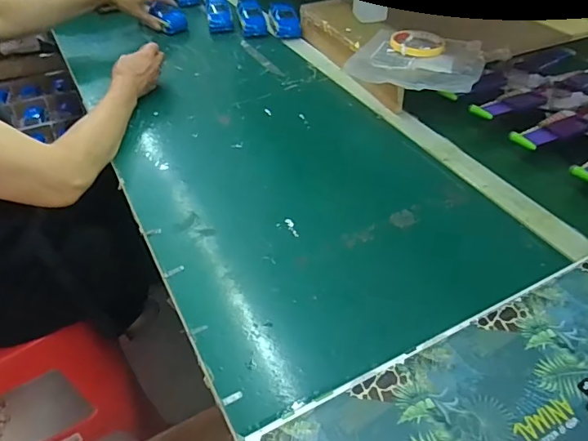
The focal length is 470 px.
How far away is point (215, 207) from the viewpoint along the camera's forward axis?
1.964 feet

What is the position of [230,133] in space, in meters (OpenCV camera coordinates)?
(-0.097, -0.133, 0.715)

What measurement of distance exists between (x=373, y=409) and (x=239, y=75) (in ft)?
2.117

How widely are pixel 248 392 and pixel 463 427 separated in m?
0.185

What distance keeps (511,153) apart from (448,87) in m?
0.138

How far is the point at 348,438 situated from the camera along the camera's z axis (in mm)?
386

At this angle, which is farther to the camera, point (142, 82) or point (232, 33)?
point (232, 33)

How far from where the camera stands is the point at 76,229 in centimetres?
73.7

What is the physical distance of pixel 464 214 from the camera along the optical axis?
56.7 centimetres

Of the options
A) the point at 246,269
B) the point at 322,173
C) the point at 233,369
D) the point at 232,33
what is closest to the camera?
the point at 233,369

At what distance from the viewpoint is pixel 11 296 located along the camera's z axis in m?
0.699

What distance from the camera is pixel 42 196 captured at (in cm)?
57.7

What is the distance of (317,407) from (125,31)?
38.35 inches

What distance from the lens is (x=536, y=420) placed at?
390 mm

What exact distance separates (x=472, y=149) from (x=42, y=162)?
59.8 cm

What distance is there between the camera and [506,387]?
411 mm

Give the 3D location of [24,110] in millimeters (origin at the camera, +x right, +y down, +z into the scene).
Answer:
(-697, -284, 1209)

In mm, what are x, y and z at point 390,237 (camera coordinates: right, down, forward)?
(113, 19, 545)

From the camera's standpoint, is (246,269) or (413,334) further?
(246,269)

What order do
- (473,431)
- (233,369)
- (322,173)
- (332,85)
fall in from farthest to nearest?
(332,85) > (322,173) > (233,369) > (473,431)

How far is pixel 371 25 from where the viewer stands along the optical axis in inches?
33.80

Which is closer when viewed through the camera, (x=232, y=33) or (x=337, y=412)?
(x=337, y=412)

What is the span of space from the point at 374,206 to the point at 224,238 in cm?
18.7
